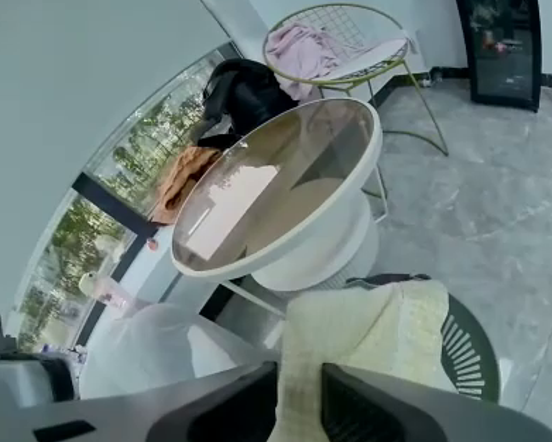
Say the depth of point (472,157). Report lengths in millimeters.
I'd estimate 694 mm.
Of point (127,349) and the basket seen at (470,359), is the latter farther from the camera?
no
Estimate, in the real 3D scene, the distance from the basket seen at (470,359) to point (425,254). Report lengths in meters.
Roughly 0.400 m.
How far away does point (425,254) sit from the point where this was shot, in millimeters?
Estimated at 580 mm.
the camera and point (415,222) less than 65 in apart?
yes
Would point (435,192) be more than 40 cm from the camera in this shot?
yes
